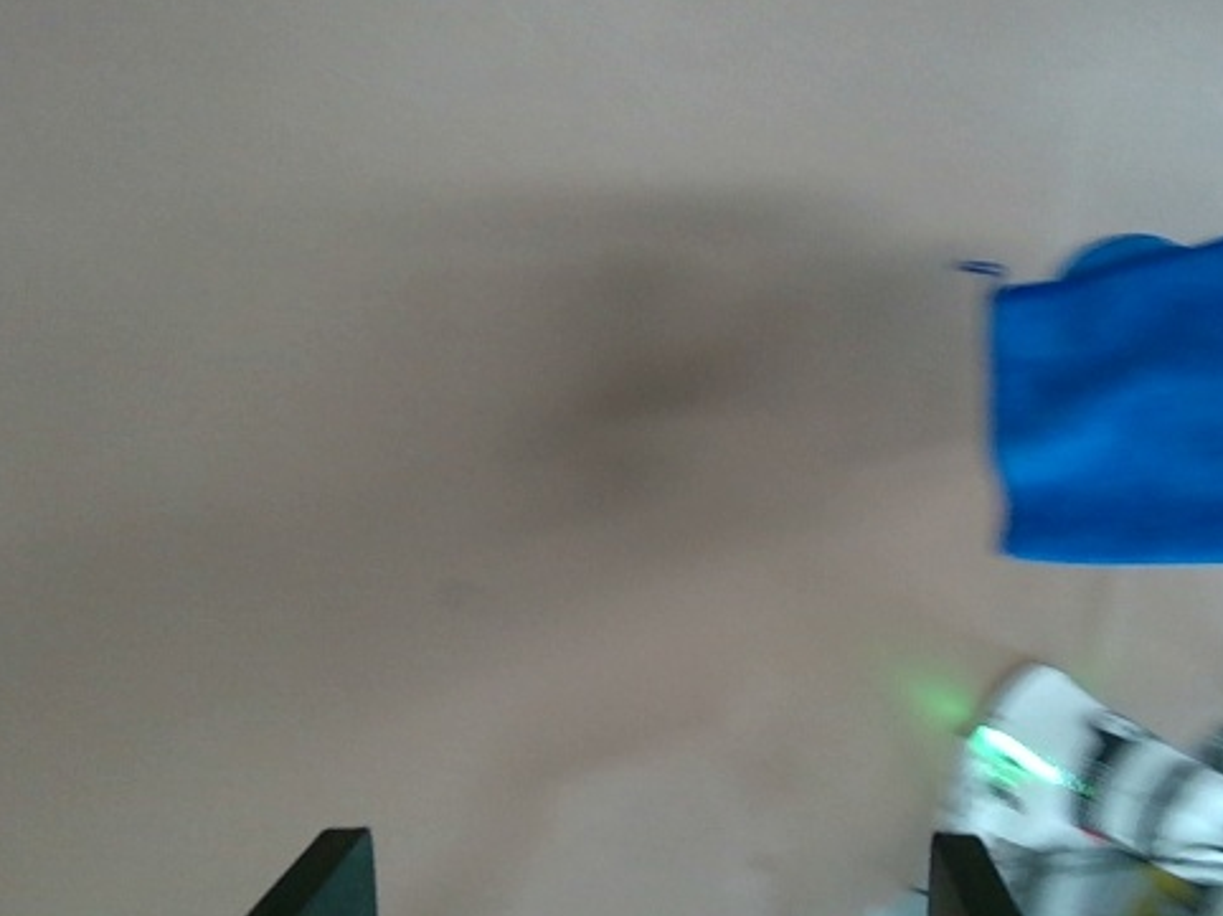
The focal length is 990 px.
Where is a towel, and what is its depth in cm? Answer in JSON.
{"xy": [1163, 399], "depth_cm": 44.8}
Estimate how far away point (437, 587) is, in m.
0.635
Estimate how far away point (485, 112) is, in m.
0.552
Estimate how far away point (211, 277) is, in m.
0.499
